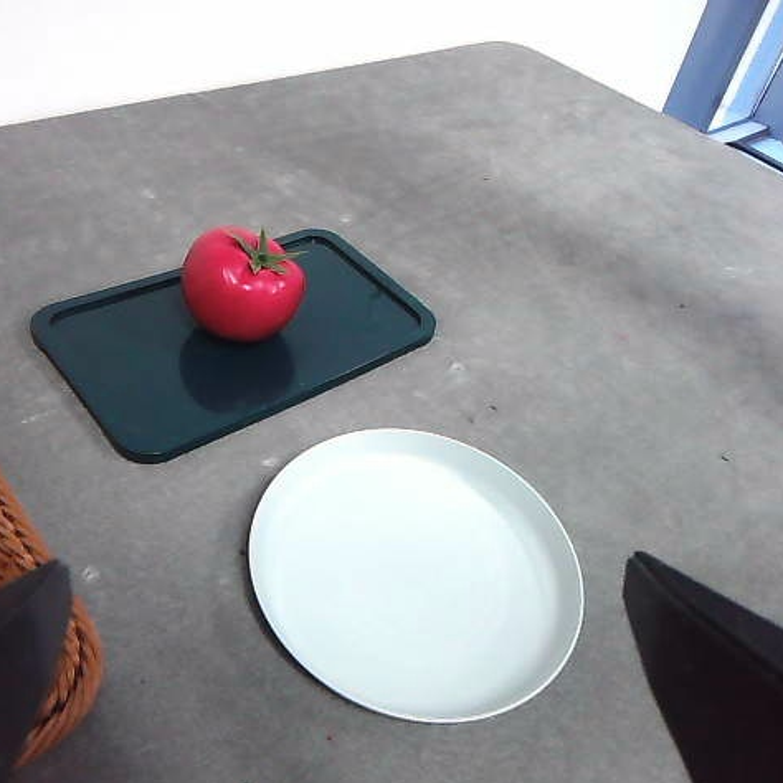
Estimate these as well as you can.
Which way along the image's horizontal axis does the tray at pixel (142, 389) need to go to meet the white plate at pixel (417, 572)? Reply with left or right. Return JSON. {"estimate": "right"}
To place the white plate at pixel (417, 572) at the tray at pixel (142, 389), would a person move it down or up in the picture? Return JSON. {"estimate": "up"}
